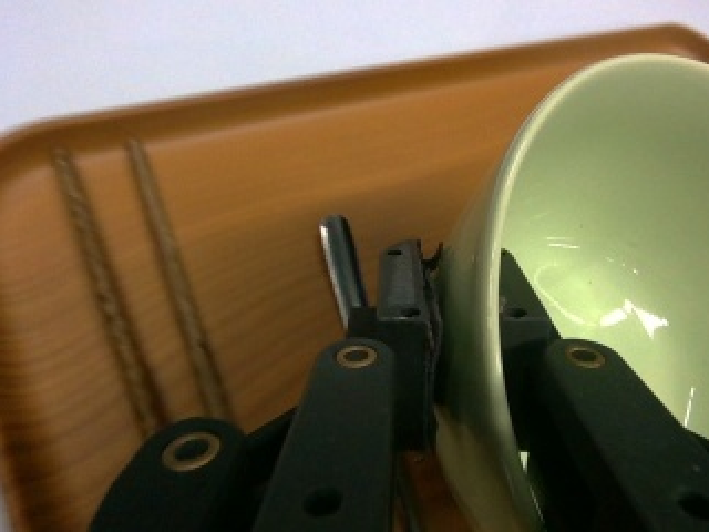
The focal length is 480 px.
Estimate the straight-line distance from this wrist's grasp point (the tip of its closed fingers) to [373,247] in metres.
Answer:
0.06

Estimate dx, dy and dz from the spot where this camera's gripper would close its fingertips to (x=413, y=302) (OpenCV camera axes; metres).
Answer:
(-0.009, 0.004, -0.024)

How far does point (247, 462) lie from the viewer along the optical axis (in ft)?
0.20

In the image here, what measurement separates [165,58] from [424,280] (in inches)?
5.72

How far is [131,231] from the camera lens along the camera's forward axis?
0.15 m

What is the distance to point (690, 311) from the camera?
160 millimetres

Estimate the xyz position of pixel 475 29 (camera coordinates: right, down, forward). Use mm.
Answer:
(61, -120, 238)

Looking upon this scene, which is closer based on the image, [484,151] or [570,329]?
[570,329]

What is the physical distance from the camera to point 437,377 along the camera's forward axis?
0.09 m

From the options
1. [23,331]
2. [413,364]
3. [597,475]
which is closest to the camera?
[597,475]

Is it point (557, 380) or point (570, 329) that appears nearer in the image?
point (557, 380)

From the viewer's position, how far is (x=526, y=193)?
148mm

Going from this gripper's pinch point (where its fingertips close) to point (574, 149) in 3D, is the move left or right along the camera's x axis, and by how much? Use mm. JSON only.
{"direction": "right", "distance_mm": 46}

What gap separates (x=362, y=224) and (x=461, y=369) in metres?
0.10

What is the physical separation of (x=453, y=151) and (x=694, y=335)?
0.11 m

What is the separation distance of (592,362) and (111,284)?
0.13m

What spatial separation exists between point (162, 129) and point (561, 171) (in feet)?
0.42

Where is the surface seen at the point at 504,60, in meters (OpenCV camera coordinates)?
(0.070, -0.096, 0.219)

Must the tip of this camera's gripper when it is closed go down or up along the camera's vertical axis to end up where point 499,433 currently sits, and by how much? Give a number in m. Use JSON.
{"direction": "down", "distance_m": 0.023}

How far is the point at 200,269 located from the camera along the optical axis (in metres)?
0.15

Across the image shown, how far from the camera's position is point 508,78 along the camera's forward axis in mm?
223

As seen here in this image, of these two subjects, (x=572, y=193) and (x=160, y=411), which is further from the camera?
(x=572, y=193)

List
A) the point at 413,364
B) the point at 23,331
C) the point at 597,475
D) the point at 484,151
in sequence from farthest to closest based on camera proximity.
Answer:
the point at 484,151 → the point at 23,331 → the point at 413,364 → the point at 597,475

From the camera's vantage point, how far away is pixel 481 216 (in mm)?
83

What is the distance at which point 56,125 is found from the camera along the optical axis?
148 mm

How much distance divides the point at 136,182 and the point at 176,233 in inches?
0.83

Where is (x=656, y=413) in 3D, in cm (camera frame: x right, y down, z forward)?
(3.8, 1.8, 5.6)
